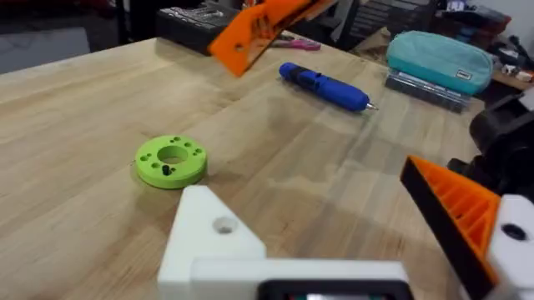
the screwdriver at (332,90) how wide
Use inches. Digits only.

1.7

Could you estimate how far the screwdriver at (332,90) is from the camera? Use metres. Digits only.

0.618

